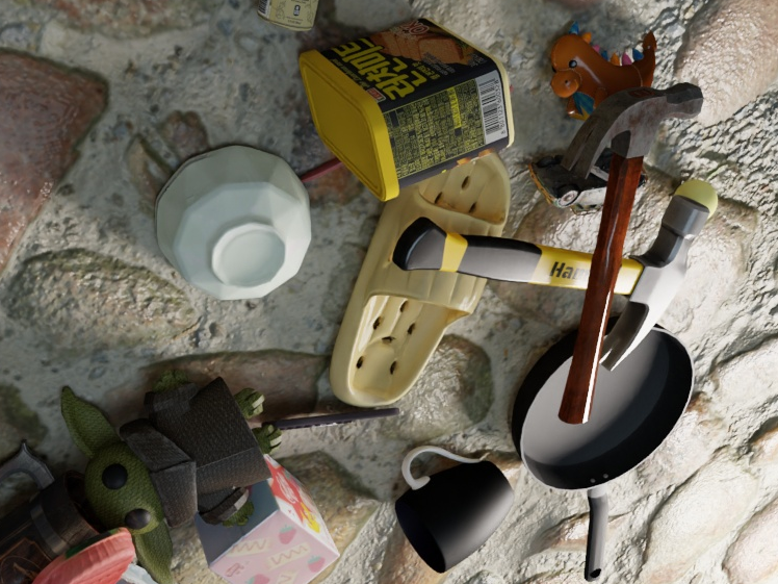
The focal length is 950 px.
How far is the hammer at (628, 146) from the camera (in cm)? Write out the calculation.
Edges: (686, 82), (564, 423)
True size across the view ≈ 29.4 cm
Apparent size = √((686 - 564)² + (423 - 82)²) = 362 px
Depth = focal length · true size / apparent size = 950 · 29.4 / 362 = 77.2 cm
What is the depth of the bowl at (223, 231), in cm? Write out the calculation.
Edges: (155, 224), (311, 224)
True size across the view ≈ 11.4 cm
Apparent size = 311 - 155 = 156 px
Depth = focal length · true size / apparent size = 950 · 11.4 / 156 = 69.4 cm
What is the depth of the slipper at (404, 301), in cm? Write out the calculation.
Edges: (468, 161), (378, 406)
True size across the view ≈ 21.6 cm
Apparent size = √((468 - 378)² + (406 - 161)²) = 261 px
Depth = focal length · true size / apparent size = 950 · 21.6 / 261 = 78.6 cm
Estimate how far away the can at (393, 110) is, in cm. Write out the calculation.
Edges: (317, 133), (508, 77)
True size across the view ≈ 13.8 cm
Apparent size = √((508 - 317)² + (133 - 77)²) = 199 px
Depth = focal length · true size / apparent size = 950 · 13.8 / 199 = 65.9 cm
